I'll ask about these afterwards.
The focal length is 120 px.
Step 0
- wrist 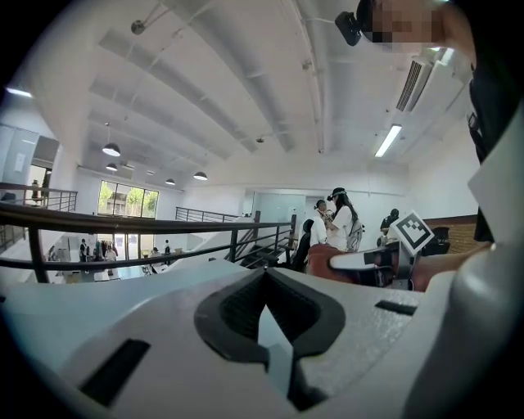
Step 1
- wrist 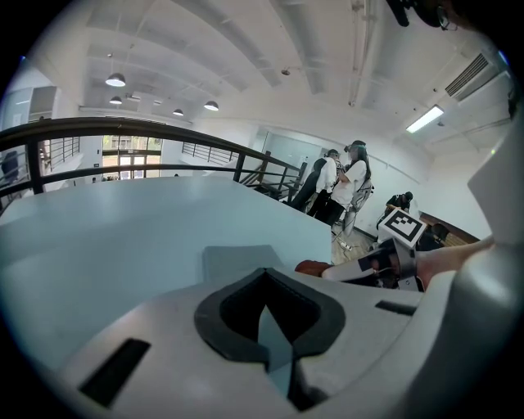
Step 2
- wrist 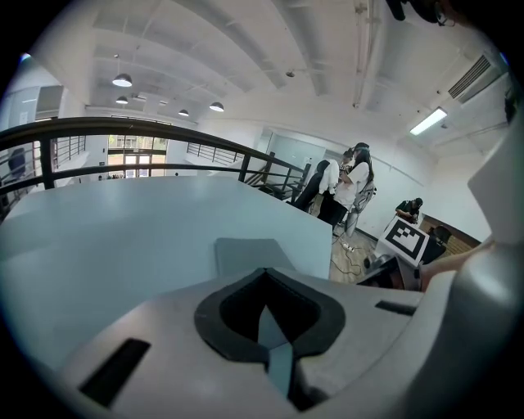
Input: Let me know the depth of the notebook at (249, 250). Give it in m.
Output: Estimated at 0.26m.
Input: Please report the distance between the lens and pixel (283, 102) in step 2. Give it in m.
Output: Roughly 3.56m from the viewpoint.
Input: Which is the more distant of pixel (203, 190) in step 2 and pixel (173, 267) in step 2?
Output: Pixel (203, 190) in step 2 is deeper.
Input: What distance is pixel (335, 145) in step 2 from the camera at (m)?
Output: Depth: 3.60m.
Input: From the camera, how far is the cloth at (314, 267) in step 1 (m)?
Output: 0.18m.
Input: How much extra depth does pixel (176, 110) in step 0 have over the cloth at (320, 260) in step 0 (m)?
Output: Estimated 2.35m.
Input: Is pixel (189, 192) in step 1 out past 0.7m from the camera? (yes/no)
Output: No
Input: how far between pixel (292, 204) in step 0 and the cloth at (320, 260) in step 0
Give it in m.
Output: About 5.43m.
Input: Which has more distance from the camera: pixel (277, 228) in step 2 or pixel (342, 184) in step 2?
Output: Pixel (342, 184) in step 2 is further away.
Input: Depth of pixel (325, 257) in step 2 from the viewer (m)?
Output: About 0.33m.
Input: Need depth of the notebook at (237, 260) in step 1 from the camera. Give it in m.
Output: About 0.22m.
